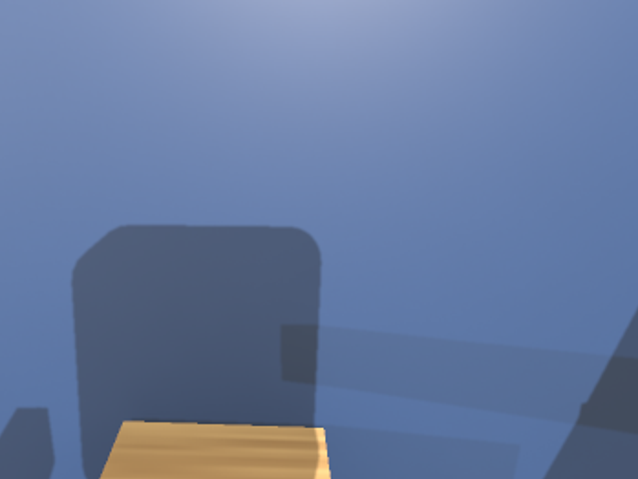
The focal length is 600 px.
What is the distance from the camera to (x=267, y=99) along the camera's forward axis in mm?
109

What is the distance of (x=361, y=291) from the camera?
0.122 m

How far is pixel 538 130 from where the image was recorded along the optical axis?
115 mm

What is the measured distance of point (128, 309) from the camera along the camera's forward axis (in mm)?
119

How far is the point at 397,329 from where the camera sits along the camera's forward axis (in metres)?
0.125

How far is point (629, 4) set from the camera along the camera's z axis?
4.29 inches

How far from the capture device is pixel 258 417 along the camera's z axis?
129 mm

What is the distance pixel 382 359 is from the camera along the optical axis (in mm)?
127

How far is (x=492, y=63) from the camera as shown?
0.110m
